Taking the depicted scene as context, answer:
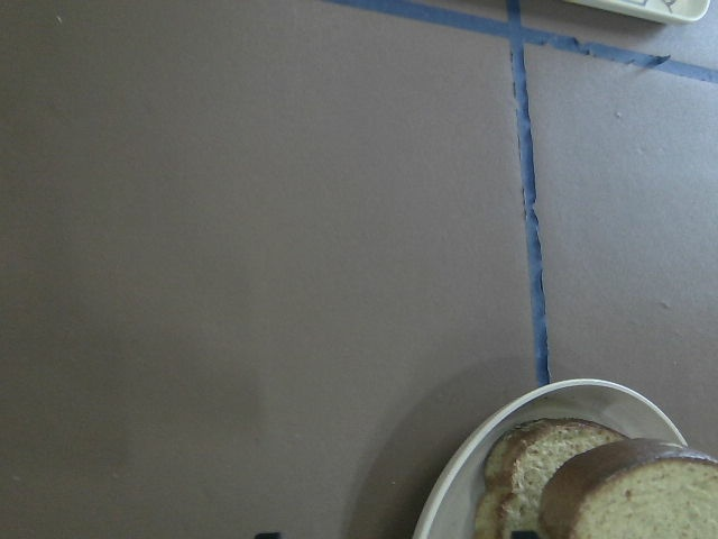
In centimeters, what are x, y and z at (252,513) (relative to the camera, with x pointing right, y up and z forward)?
(-4.6, -10.3, 22.3)

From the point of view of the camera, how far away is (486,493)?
0.849 ft

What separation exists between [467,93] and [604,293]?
0.146m

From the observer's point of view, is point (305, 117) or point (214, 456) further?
point (305, 117)

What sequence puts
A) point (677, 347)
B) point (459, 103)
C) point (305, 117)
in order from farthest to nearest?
1. point (677, 347)
2. point (459, 103)
3. point (305, 117)

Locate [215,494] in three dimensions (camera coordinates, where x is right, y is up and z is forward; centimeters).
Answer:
(-6.0, -9.3, 21.8)

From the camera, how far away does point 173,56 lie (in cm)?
22.3

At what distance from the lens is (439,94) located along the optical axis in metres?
0.278

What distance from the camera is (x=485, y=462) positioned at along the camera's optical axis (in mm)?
263

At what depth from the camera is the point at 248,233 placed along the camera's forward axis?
22.9cm

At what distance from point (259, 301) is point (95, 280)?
6.5 cm

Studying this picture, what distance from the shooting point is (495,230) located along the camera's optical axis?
28.6 centimetres

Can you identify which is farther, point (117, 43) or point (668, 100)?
point (668, 100)

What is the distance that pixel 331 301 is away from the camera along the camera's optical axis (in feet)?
0.797

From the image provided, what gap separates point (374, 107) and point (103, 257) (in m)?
0.143

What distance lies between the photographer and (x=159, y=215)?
0.709 feet

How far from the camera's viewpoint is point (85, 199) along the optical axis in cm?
20.6

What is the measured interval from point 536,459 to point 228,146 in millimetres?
205

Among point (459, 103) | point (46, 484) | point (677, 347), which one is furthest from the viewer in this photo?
point (677, 347)

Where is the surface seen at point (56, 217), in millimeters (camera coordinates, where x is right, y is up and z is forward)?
(-117, 21, 201)

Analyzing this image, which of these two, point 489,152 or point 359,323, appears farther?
point 489,152

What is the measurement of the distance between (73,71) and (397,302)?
17.1 centimetres

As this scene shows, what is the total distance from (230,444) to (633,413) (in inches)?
8.49
